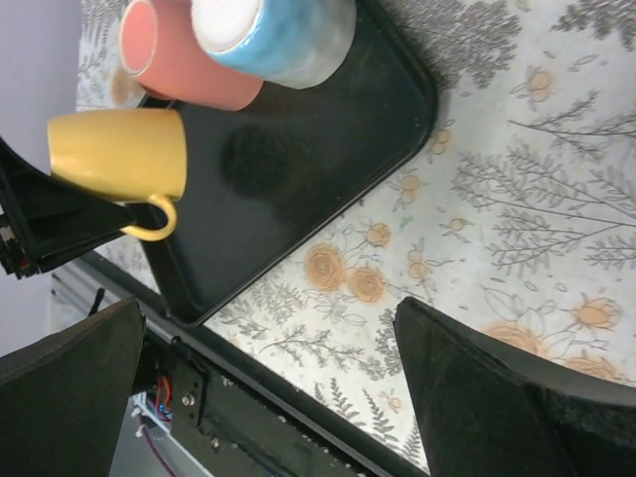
fingertip-to-yellow mug distance (mm): 240
the mug handle offset left or right of the gripper (mm; use signs: + is right): -98
the black tray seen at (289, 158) fingertip range (mm): 249
remaining end effector advance to the mug handle (mm): 162
